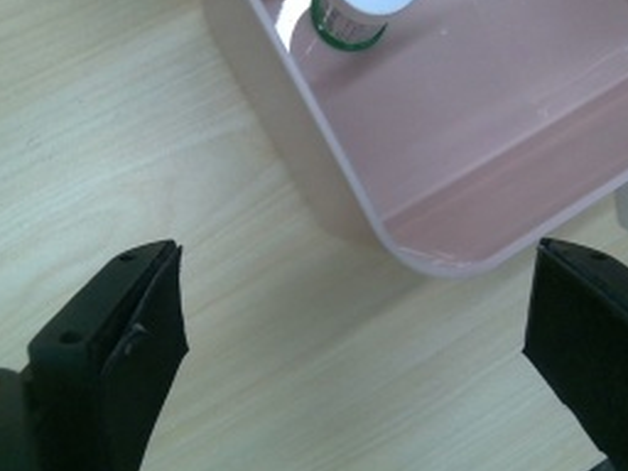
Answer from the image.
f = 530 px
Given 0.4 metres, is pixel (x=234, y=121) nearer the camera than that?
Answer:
Yes.
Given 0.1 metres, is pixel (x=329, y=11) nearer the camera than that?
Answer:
No.
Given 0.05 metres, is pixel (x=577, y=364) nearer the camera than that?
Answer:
No.
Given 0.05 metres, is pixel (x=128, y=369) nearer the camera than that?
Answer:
No.
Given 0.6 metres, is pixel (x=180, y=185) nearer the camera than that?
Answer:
Yes.
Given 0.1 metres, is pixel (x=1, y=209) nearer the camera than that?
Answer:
No.
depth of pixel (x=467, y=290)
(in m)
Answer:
About 0.287 metres.
